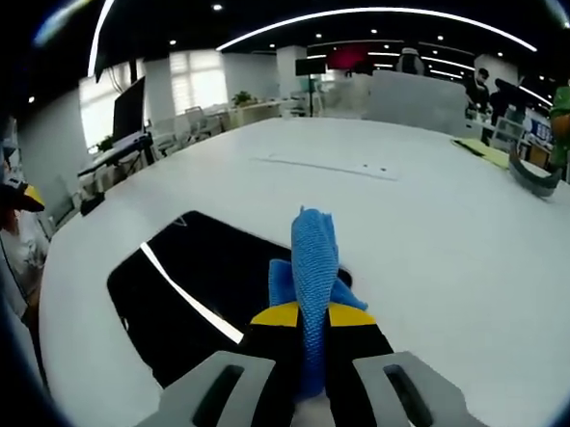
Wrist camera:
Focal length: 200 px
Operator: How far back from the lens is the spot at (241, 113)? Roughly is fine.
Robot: It's roughly 334 cm from the lens.
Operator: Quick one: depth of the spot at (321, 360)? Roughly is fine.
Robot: The camera is 7 cm from the spot at (321, 360).
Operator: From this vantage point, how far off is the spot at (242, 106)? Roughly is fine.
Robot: Maybe 360 cm.
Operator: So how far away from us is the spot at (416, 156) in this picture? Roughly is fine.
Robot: The spot at (416, 156) sits about 36 cm away.
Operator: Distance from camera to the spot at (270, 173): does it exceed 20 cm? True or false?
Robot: True.
